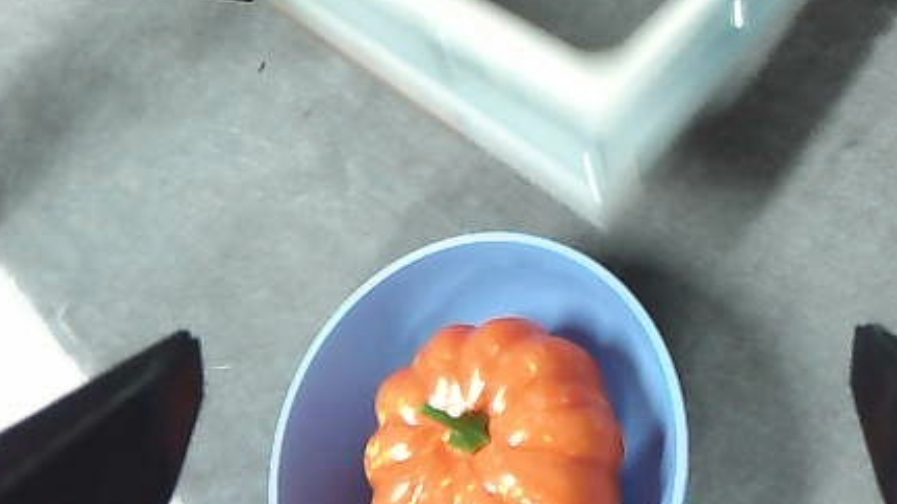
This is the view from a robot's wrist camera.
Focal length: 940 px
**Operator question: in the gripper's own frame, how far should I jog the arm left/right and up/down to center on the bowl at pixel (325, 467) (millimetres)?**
66 left, 143 down

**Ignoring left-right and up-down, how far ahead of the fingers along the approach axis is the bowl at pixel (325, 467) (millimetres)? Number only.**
145

